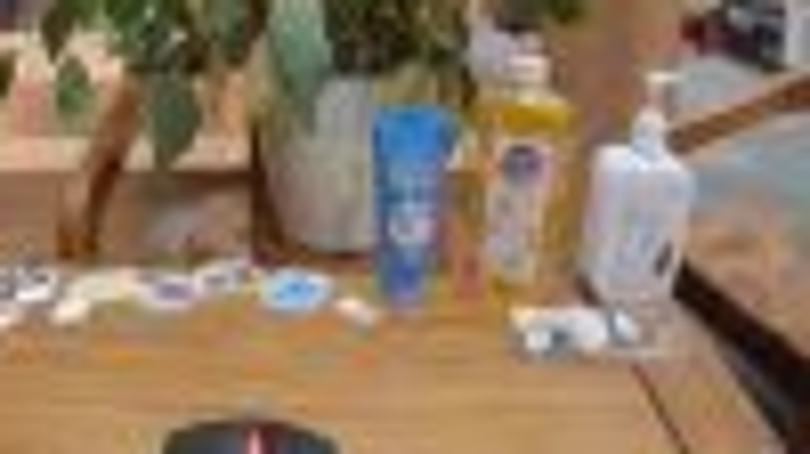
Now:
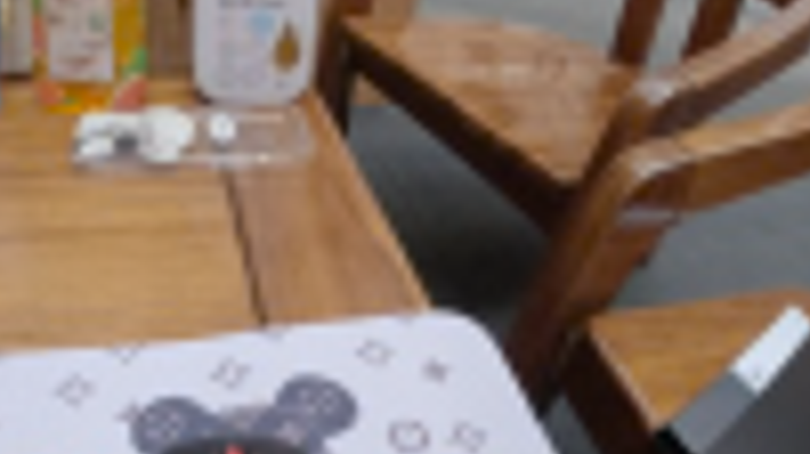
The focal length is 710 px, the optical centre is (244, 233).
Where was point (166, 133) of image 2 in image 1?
[586, 329]
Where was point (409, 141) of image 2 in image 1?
hidden
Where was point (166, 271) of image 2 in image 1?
[619, 439]
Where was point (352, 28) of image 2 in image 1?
hidden
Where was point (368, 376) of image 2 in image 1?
out of view
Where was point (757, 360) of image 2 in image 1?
out of view
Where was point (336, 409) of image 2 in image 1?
out of view
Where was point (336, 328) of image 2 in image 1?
out of view
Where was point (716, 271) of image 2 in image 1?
out of view
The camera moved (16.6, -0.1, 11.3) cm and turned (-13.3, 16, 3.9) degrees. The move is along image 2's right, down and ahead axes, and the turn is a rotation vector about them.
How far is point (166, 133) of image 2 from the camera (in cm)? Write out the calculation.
In image 1: (586, 329)
Lens distortion: too large to triangulate
Estimated depth ≈ 45.0 cm
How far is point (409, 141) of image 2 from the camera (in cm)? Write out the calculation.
In image 1: hidden, so can't triangulate
Estimated depth ≈ 182.0 cm
